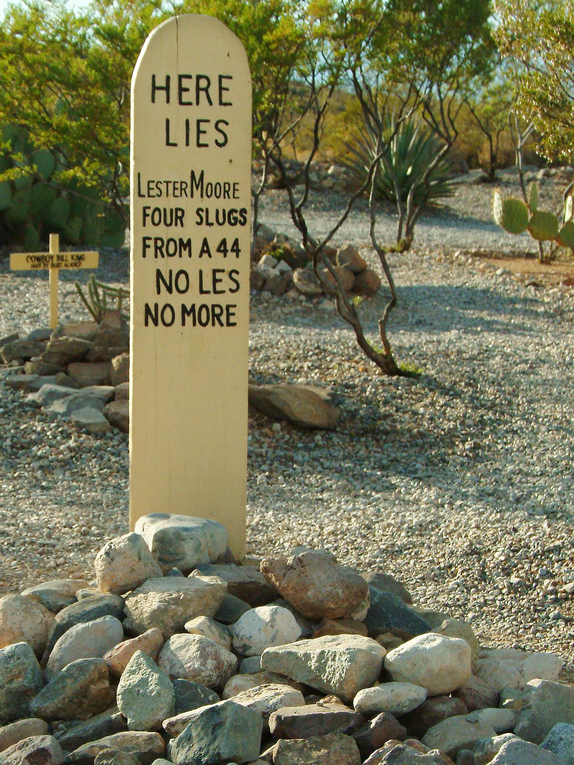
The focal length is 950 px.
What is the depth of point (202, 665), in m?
2.877
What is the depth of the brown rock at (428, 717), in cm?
272.5
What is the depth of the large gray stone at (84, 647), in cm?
300.4
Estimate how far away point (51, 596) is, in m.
3.418
